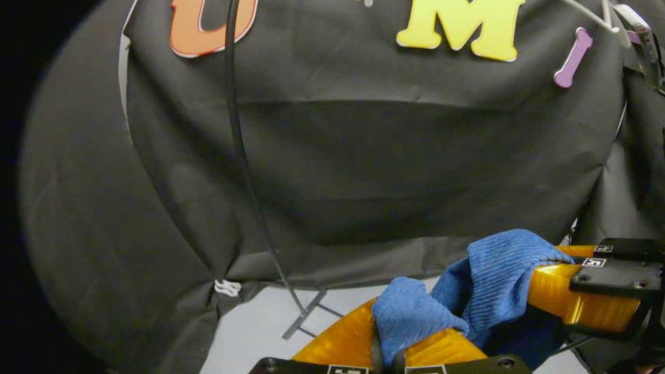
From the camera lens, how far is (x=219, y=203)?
2.491ft

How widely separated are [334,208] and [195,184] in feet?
1.486

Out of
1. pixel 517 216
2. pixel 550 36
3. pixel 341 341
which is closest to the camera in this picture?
pixel 341 341

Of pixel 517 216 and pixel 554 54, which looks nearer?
pixel 554 54

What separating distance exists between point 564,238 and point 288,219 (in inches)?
45.64

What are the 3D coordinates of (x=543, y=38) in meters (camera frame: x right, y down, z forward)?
(0.536, -0.489, 0.371)

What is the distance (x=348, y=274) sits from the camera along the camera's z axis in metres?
0.946

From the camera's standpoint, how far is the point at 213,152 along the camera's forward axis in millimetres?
632

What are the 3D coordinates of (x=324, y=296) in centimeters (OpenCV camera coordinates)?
(-5.3, 50.7, 94.1)

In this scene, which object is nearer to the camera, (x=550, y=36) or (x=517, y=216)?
(x=550, y=36)

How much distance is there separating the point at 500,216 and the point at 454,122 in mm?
462

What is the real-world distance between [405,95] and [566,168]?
642 millimetres

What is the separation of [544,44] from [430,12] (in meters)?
0.357

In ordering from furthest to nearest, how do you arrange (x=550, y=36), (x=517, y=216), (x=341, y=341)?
1. (x=517, y=216)
2. (x=550, y=36)
3. (x=341, y=341)

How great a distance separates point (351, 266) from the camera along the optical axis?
93.7 centimetres

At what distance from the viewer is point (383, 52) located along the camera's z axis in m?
0.471

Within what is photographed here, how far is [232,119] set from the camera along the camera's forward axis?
0.430 m

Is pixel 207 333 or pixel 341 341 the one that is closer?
pixel 341 341

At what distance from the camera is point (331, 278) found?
94.8cm

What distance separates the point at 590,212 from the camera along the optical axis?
1.867ft

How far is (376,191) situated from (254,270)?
2.074 ft

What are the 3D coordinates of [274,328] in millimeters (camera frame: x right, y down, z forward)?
(-259, 599, 792)

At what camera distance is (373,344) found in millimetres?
88
